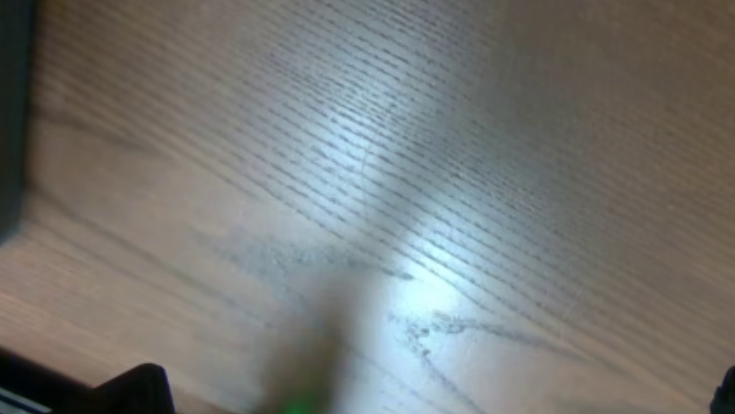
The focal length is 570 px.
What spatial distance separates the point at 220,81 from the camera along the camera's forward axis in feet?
0.908

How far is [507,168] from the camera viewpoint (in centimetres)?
26.1

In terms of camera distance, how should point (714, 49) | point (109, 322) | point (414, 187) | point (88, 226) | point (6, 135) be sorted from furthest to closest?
point (109, 322) > point (88, 226) > point (6, 135) > point (414, 187) > point (714, 49)

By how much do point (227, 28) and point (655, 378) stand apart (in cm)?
28.4

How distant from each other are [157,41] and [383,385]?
22.6 cm

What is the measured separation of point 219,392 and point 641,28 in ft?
1.081

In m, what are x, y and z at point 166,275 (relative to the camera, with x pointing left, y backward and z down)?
(0.115, -0.346, 0.039)

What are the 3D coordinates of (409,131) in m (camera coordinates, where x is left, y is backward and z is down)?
(-0.020, -0.265, -0.035)

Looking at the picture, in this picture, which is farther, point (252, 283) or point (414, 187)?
point (252, 283)

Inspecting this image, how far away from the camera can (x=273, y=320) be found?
1.127 ft

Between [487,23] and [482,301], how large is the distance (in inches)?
5.70

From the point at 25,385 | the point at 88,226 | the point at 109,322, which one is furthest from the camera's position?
the point at 25,385

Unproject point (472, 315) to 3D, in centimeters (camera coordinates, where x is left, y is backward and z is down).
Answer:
(-5.8, -30.6, 5.9)

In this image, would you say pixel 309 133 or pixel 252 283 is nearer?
pixel 309 133

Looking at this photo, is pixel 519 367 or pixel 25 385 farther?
pixel 25 385

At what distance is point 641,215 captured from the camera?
0.254 m

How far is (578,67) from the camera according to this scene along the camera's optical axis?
23.0 centimetres

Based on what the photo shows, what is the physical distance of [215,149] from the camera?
296 mm

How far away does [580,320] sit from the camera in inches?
11.44

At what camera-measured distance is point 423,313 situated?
31.4 cm

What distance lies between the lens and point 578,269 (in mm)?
277

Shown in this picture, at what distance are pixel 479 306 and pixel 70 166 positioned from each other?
232 millimetres

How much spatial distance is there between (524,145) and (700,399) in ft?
0.595
